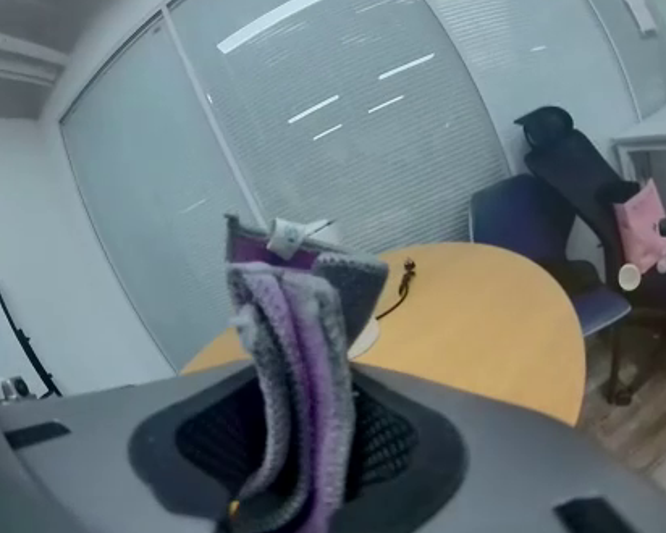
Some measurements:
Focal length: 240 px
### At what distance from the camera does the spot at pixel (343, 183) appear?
0.964 m

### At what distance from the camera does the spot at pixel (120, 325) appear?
1.154 m

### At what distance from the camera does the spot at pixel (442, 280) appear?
0.600 m

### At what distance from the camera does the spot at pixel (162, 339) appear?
1.309 m

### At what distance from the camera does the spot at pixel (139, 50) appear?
0.755 m

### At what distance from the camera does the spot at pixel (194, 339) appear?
1.279 m

